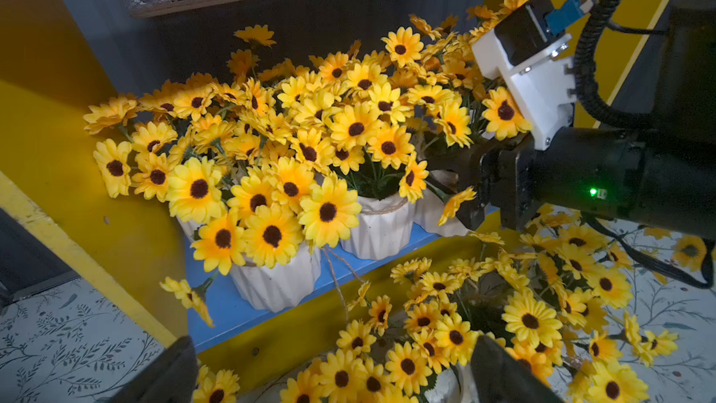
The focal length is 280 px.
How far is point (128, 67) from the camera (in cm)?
40.6
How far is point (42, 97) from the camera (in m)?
0.171
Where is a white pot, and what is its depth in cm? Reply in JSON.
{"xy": [381, 236], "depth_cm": 26.7}
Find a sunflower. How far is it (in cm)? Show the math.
Pixel: (110, 153)
Edges: (112, 140), (112, 197)
Apparent size = 197 - 140 = 57 px
True size ≈ 3.8 cm
Depth = focal length × true size / apparent size = 280 × 3.8 / 57 = 18.7 cm
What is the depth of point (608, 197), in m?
0.177
